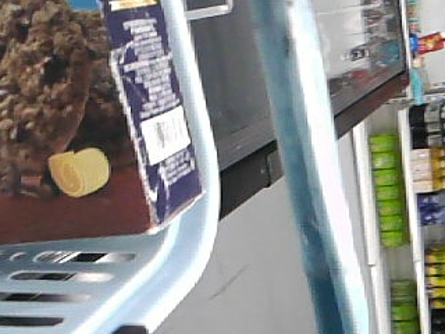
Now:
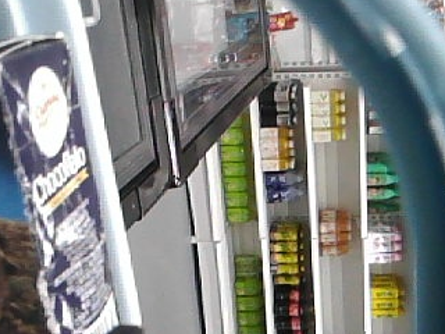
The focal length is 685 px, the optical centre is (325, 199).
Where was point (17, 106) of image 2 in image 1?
out of view
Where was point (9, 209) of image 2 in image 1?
[86, 0]
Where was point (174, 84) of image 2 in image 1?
hidden
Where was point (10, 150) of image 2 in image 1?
out of view
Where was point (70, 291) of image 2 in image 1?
[138, 81]
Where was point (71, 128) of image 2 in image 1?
out of view
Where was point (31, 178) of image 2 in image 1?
out of view
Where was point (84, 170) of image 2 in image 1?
out of view
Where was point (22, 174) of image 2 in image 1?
out of view
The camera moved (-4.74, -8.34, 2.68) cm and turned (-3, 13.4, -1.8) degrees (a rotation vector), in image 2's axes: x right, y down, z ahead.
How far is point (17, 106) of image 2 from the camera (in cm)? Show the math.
In image 1: out of view, so can't triangulate
Depth by eye ≈ 17.1 cm
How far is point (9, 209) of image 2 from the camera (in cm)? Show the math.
In image 1: (86, 0)
Lens distortion: small
Without the rotation = (86, 0) rotated by (3, -13.4, 1.8) degrees = (-112, -78)
Shift in y = -78 - 209 = -287 px
Pixels from centre = -78 - 199 = -277 px
Depth = (focal length * move down - pixels from centre * move ahead) / shift = (685 * (-8.34) - (-277) * 2.68) / (-287) = (-5712.9 - (-742.36)) / (-287) = -4970.54 / (-287) = 17.3 cm
